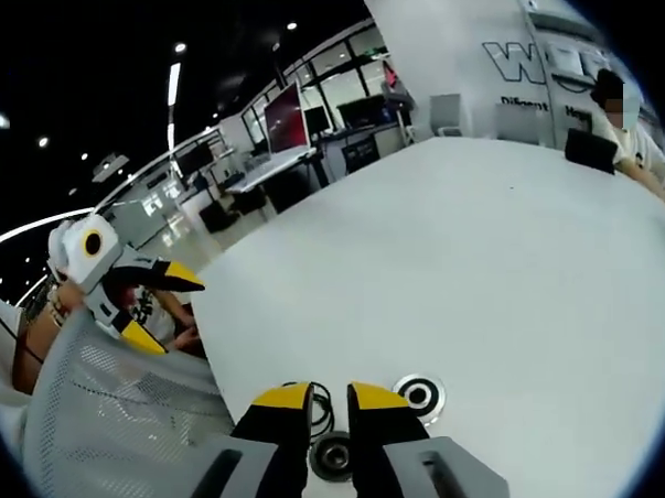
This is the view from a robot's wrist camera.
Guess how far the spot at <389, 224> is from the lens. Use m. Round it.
0.39 m
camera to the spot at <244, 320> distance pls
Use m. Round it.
0.30 m
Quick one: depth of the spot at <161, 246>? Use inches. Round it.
153 in
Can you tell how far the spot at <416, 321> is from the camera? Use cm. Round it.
21 cm
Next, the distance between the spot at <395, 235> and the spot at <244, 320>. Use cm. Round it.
26 cm
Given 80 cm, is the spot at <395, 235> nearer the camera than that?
Yep
